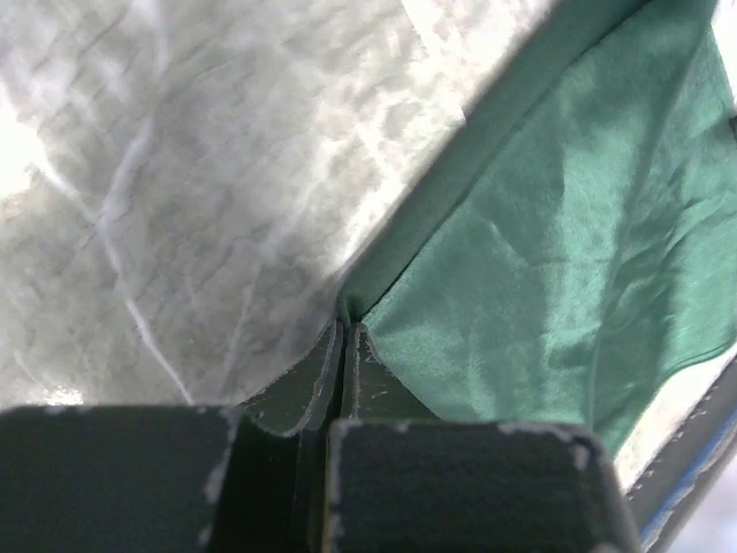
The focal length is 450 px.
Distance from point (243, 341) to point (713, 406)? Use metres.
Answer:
0.396 metres or so.
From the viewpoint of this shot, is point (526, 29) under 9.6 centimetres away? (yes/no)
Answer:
No
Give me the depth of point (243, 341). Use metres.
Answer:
It's roughly 0.142 metres from the lens.
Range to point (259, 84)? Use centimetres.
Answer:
Depth: 12.3 centimetres.
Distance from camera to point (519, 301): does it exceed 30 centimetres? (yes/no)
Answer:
No
